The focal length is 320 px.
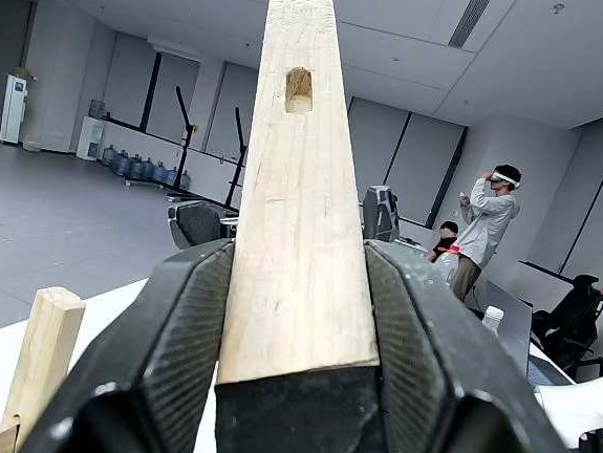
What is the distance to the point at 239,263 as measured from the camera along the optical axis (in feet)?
0.306

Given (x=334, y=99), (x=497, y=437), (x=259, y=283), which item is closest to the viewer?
(x=497, y=437)

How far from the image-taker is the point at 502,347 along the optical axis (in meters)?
0.069

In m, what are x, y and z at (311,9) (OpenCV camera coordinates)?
(0.005, -0.098, 0.146)

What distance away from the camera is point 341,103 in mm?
122

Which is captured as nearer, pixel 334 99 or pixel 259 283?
pixel 259 283

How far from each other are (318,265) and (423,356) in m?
0.035

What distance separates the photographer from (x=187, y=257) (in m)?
0.085

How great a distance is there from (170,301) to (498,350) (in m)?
0.073

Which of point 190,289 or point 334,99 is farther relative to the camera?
point 334,99

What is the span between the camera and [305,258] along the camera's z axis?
0.301 feet

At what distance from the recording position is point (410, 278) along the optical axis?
7.6cm

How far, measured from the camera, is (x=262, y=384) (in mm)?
78

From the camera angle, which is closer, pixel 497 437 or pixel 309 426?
pixel 497 437

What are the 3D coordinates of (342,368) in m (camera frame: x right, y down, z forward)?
(0.010, 0.035, 0.077)

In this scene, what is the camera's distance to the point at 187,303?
0.245ft

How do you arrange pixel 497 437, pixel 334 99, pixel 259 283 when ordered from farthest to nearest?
pixel 334 99 → pixel 259 283 → pixel 497 437

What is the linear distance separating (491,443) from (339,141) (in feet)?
0.309

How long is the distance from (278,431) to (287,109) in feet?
0.366

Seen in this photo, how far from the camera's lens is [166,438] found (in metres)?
0.071

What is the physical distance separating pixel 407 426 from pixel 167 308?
0.204 feet

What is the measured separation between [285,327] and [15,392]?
26.3cm

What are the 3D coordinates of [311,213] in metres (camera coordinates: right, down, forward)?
(0.003, -0.004, 0.100)
